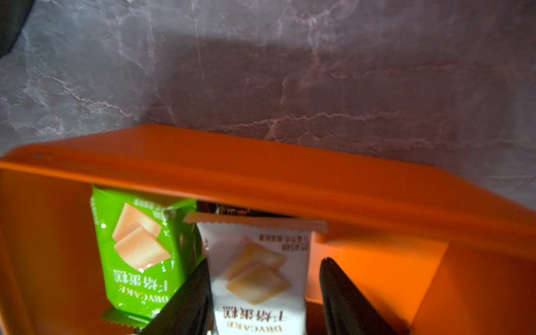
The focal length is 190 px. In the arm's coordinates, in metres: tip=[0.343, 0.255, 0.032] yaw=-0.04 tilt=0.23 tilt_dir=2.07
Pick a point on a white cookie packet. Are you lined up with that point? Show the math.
White cookie packet: pixel (258, 289)
Where the gripper would land: (265, 271)
Gap right in the picture: about -0.001 m
Gap up in the picture: about 0.008 m (measured in the arm's xy plane; from this camera angle, the point appears below the landing spot)
Picture right, in the arm's axes = (cos(yaw), sin(yaw)) = (cos(-0.04), sin(-0.04)) = (0.999, -0.040)
Picture up, in the arm's axes = (-sin(yaw), cos(yaw)) = (0.040, 0.999)
Move = gap right * picture right + gap up * picture up = -0.001 * (0.999, -0.040) + 0.008 * (0.040, 0.999) = (-0.001, 0.008) m
Target = tip + move = (0.343, 0.255) + (-0.001, 0.008) = (0.342, 0.263) m
Distance to move = sqrt((-0.001)^2 + 0.008^2) = 0.008 m
Lined up (within 0.02 m)? 0.008 < 0.02, so yes
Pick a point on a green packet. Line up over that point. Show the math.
Green packet: pixel (136, 246)
Where the gripper would land: (265, 271)
Gap right in the picture: about -0.057 m
Gap up in the picture: about 0.019 m
Picture right, in the arm's axes = (cos(yaw), sin(yaw)) = (cos(-0.04), sin(-0.04)) = (0.999, -0.040)
Picture up, in the arm's axes = (-sin(yaw), cos(yaw)) = (0.040, 0.999)
Move = gap right * picture right + gap up * picture up = -0.057 * (0.999, -0.040) + 0.019 * (0.040, 0.999) = (-0.056, 0.021) m
Target = tip + move = (0.343, 0.255) + (-0.056, 0.021) = (0.287, 0.276) m
Distance to move = sqrt((-0.056)^2 + 0.021^2) = 0.060 m
Lined up already (within 0.02 m)? 0.060 >= 0.02, so no
